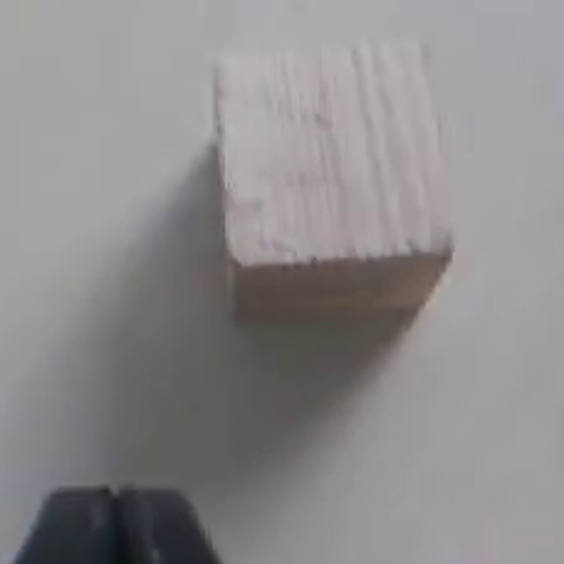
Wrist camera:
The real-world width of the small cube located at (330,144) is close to 4.9 cm.
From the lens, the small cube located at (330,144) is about 27.7 cm away.
